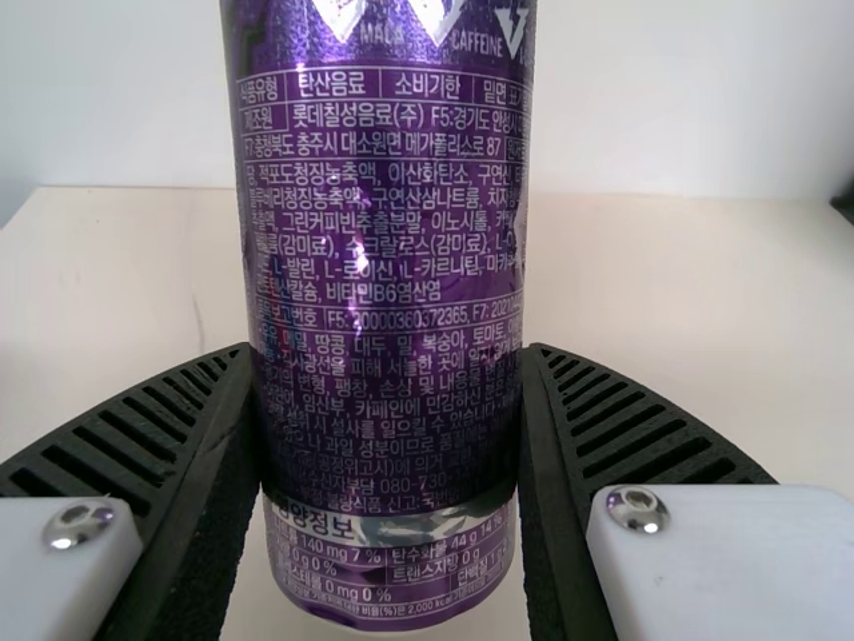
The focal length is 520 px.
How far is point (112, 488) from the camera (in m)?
0.077
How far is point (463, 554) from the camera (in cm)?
10.1
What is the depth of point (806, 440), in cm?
20.3
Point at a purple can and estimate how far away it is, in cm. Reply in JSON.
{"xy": [387, 267], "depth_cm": 8.5}
